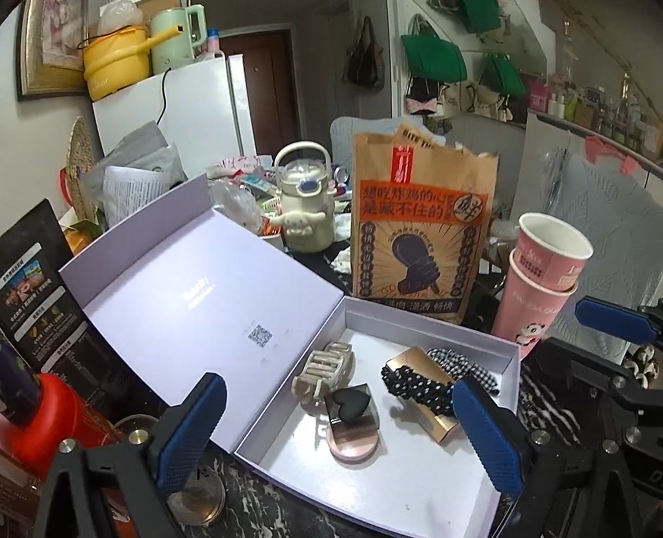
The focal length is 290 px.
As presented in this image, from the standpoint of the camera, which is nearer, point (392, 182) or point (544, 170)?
point (392, 182)

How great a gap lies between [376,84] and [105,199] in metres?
1.991

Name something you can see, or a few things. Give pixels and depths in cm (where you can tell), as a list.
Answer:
- polka-dot bow [413,390]: 23.4 cm
- brown paper bag [423,226]: 29.4 cm
- lilac box [432,322]: 30.6 cm
- glass jar [198,497]
- gingham bow [462,369]: 28.4 cm
- pink round compact [355,446]: 22.7 cm

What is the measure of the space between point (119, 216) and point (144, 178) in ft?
0.269

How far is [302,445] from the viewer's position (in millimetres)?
250

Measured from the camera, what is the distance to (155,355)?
0.225 meters

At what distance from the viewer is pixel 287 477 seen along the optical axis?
0.727 ft

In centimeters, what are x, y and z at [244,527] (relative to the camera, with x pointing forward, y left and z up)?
(17.9, 8.5, -23.9)

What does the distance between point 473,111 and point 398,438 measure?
7.920 feet

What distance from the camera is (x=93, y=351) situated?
0.231 meters

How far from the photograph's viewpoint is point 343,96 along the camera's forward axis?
2.402m

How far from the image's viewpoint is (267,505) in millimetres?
199

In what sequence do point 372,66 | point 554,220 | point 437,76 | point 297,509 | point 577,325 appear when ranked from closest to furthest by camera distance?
point 297,509 < point 554,220 < point 577,325 < point 437,76 < point 372,66

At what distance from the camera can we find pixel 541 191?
4.052 ft

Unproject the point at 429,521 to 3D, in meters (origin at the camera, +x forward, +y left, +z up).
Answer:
(0.172, -0.089, -0.225)

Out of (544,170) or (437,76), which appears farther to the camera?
(437,76)

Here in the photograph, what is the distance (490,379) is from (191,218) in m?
0.416

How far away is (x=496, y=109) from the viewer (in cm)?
182.7
